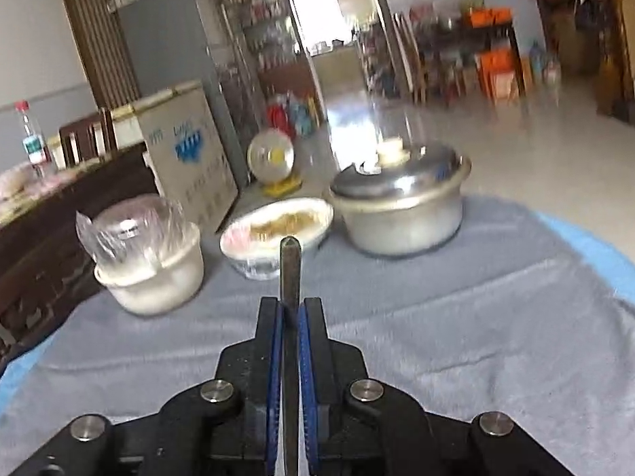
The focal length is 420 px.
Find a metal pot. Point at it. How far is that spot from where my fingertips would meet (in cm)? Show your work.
Where the fingertips would meet: at (288, 314), depth ≈ 12.9 cm
Metal pot: at (400, 202), depth ≈ 51.6 cm
Ahead = object depth − fingertip depth = 51.6 − 12.9 = 38.7 cm
Right of the fingertips ≈ 14.5 cm
Down from the fingertips ≈ -3.2 cm
Distance = √(ahead² + right² + down²) = √(38.7² + 14.5² + (-3.2)²) = 41.5 cm
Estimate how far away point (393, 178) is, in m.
0.542
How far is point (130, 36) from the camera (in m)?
2.892
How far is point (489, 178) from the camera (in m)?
2.115
